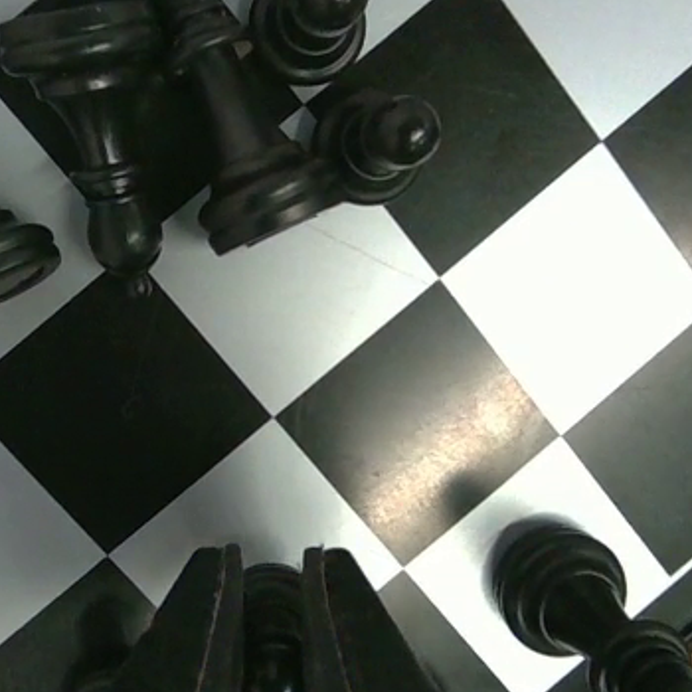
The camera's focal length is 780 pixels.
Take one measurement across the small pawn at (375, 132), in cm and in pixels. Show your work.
Physical size ≈ 1.4 cm
Edge pixels: (353, 96), (409, 187)
Size in the image = √((409 − 353)² + (187 − 96)²) = 107 px
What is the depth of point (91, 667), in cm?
11.4
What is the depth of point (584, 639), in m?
0.103
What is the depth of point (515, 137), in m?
0.111
